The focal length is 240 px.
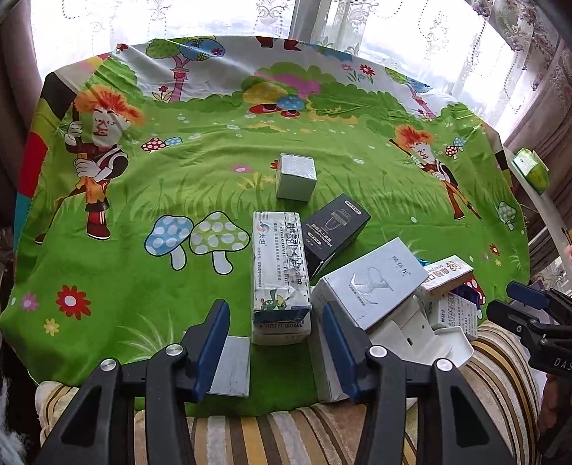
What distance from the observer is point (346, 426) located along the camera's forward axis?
4.28 inches

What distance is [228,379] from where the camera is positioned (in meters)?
0.120

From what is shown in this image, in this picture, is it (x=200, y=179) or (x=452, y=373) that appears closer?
(x=452, y=373)

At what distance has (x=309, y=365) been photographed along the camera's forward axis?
0.167 metres

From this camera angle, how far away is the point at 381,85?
484 millimetres

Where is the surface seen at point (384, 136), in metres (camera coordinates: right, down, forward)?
(0.205, -0.199, 0.430)

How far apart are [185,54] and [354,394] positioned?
558 mm

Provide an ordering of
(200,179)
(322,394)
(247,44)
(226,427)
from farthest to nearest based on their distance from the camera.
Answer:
1. (247,44)
2. (200,179)
3. (322,394)
4. (226,427)

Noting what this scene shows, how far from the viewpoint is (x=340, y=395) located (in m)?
0.127

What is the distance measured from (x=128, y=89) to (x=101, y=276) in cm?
32.3

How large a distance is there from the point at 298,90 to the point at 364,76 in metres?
0.201

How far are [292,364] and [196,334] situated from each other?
11.1 cm

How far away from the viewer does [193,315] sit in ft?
0.565

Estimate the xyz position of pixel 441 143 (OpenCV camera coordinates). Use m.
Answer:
(0.371, -0.216, 0.445)

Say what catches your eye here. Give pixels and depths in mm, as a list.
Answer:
- silver-white box [375, 285]: 142 mm
- long white medicine box [281, 273]: 140 mm
- black box [334, 228]: 206 mm
- green cartoon sheet [203, 193]: 253 mm

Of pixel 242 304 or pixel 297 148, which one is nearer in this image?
pixel 242 304

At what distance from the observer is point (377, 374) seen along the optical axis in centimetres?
6.5

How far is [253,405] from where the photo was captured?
0.139 metres
